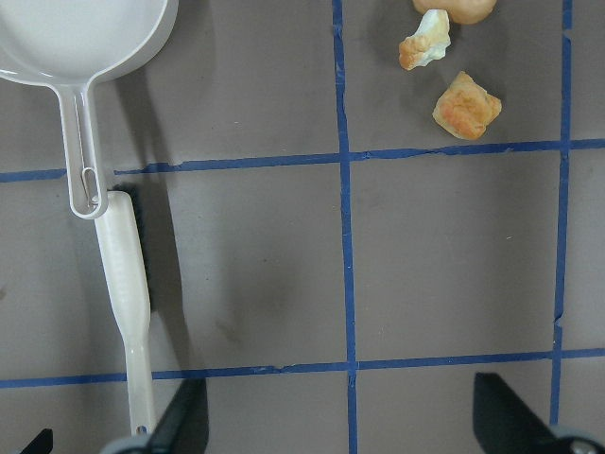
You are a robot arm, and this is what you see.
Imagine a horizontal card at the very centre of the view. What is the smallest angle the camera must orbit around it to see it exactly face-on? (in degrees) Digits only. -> 9
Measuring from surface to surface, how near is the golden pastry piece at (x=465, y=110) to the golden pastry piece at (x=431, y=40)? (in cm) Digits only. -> 3
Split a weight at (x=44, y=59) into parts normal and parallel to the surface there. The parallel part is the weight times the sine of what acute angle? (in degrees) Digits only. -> 1
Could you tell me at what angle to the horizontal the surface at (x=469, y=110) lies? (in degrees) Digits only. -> 5
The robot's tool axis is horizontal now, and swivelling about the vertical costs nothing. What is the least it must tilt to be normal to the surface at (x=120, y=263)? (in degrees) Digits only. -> 87
